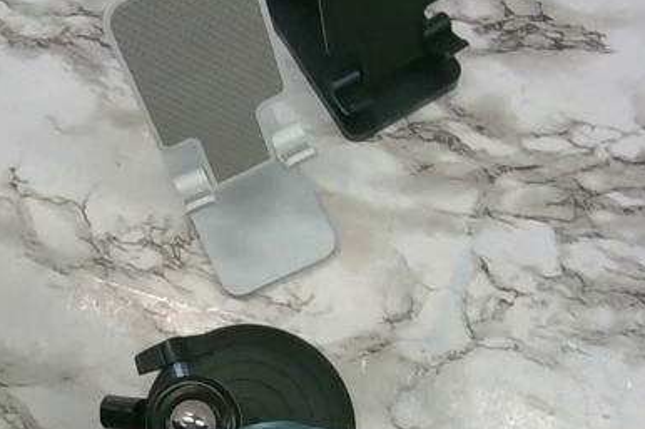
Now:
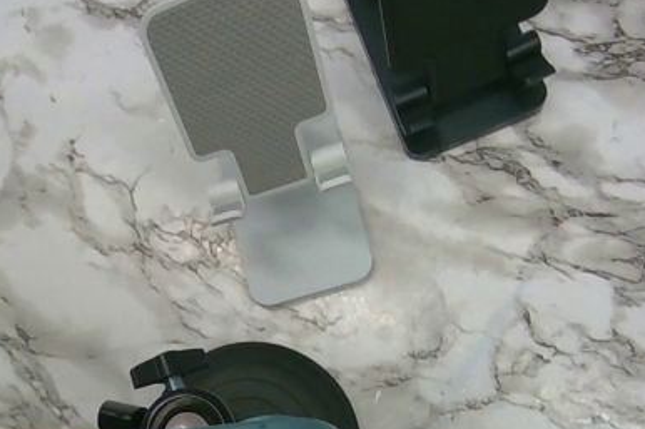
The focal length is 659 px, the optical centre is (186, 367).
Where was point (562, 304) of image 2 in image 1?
[512, 251]
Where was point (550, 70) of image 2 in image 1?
[463, 44]
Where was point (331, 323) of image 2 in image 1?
[305, 303]
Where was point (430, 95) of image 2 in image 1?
[363, 78]
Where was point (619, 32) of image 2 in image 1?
[508, 12]
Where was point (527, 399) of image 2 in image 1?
[501, 342]
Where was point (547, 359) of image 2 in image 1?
[510, 302]
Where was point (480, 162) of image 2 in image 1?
[413, 136]
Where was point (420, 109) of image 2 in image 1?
[356, 91]
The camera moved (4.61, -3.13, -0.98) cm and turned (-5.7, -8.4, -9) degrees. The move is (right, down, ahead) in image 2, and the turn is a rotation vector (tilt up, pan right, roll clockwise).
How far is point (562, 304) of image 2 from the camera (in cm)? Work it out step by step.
Same point in image 1: (512, 251)
Lens distortion: small
Without the rotation = (512, 251) rotated by (5.7, 8.4, 9) degrees = (673, 235)
Parallax in x = 673 - 562 = 111 px
Pixels from centre = 673 - 186 = 487 px
Depth = (focal length * move right - pixels from centre * move ahead) / parallax = (659 * 4.61 - 487 * (-0.98)) / 111 = (3037.99 - (-477.26)) / 111 = 3515.25 / 111 = 31.7 cm
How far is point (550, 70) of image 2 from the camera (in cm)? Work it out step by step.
Same point in image 1: (463, 44)
Lens distortion: small
Without the rotation = (463, 44) rotated by (5.7, 8.4, 9) degrees = (667, -11)
Parallax in x = 667 - 550 = 117 px
Pixels from centre = 667 - 186 = 481 px
Depth = (focal length * move right - pixels from centre * move ahead) / parallax = (659 * 4.61 - 481 * (-0.98)) / 117 = (3037.99 - (-471.38)) / 117 = 3509.37 / 117 = 30.0 cm
